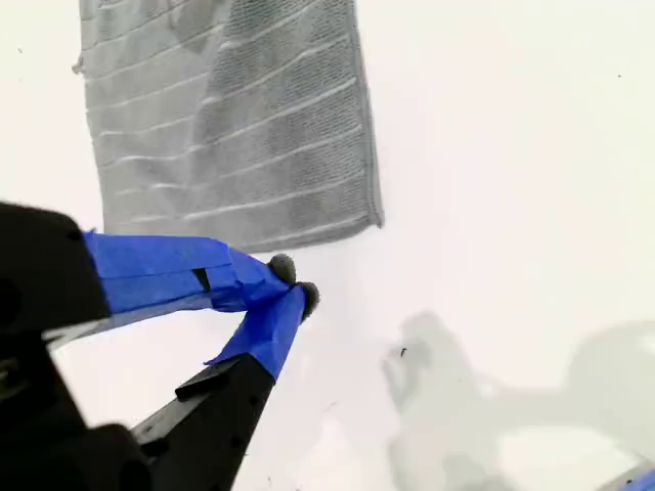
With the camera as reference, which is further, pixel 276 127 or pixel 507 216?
pixel 276 127

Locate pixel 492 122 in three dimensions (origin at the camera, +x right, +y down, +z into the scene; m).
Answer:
(0.077, -0.058, 0.220)

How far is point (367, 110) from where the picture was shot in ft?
0.861

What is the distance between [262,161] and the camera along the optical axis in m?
0.318

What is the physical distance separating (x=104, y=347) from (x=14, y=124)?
331 mm

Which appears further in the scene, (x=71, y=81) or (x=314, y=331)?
(x=71, y=81)

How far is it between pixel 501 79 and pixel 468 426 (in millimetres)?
173

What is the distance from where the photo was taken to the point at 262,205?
1.051 feet

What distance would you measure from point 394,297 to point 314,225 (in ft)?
0.230

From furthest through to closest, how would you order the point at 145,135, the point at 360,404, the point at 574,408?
the point at 145,135 > the point at 360,404 > the point at 574,408

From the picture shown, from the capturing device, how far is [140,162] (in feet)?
1.364

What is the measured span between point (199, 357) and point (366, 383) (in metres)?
0.167

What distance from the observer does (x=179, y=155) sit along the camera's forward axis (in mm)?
380

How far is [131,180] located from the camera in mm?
427

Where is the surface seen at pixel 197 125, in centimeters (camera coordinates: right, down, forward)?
(-10.5, -9.4, 36.3)

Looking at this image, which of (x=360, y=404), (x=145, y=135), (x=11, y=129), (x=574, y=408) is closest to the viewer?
(x=574, y=408)

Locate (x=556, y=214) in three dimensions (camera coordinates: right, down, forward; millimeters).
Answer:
(99, -13, 205)

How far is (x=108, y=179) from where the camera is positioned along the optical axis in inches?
17.87

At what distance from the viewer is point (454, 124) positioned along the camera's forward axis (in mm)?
232

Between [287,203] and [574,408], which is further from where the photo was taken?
[287,203]

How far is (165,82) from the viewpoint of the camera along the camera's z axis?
1.264ft

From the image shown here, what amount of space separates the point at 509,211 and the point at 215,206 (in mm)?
219

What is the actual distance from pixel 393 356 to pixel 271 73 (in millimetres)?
198
